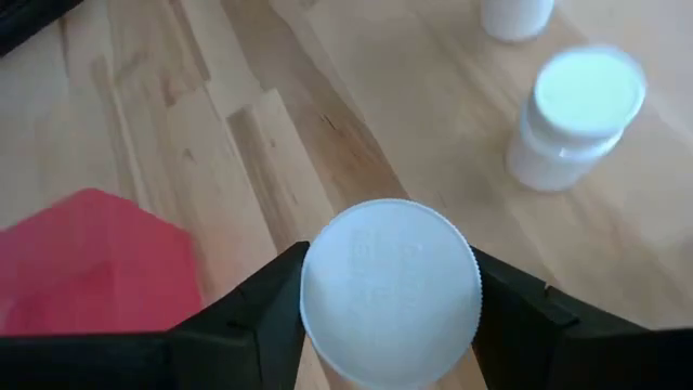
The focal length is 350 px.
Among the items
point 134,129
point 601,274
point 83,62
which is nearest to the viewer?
point 601,274

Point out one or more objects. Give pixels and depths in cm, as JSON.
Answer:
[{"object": "white-capped orange pill bottle", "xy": [391, 291], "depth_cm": 8.5}]

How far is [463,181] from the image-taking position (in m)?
0.201

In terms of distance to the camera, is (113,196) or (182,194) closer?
(113,196)

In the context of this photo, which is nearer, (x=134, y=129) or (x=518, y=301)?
(x=518, y=301)

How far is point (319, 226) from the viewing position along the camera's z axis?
0.218m

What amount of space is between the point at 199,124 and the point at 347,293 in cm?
22.7

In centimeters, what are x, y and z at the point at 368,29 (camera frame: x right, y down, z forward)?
(1.1, -11.7, 24.7)

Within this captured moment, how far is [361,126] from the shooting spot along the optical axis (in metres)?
0.229

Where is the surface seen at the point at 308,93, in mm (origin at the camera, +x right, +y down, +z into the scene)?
(-31, -72, 247)

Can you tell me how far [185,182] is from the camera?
0.255m

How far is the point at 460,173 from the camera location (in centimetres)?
20.3

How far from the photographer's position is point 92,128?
0.979ft

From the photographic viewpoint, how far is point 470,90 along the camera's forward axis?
215mm

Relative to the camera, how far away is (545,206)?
0.186 m

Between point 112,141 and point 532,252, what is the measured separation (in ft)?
1.047

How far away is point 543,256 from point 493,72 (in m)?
0.113

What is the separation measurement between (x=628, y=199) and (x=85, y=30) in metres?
0.461
